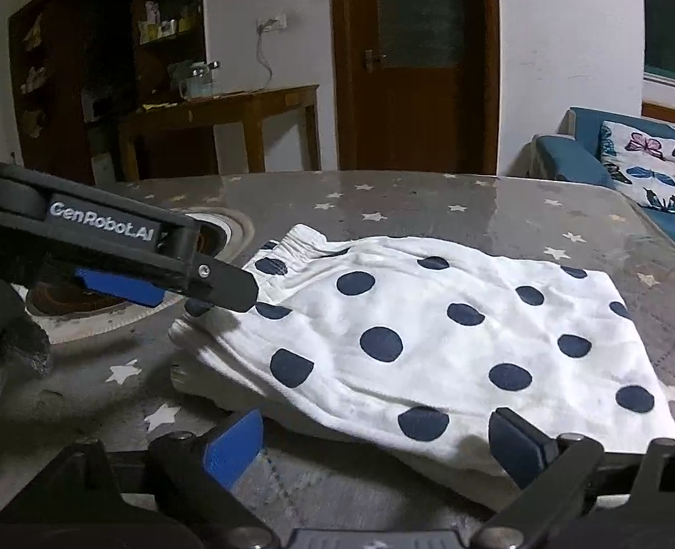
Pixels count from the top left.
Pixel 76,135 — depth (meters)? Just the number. 3.142
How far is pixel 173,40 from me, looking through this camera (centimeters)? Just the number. 247.5
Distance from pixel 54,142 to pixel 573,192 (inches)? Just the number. 157.4
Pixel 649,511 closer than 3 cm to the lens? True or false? false
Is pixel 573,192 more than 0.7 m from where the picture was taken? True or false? false
